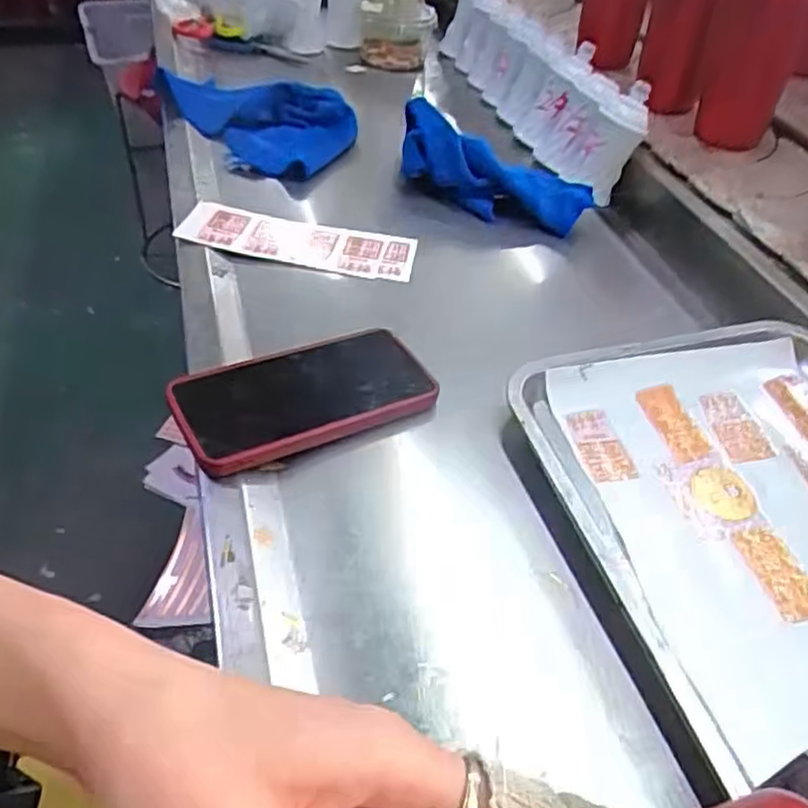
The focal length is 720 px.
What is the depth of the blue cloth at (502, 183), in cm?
73.2
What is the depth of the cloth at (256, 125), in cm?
80.0
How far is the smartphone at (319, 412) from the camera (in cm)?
47.4
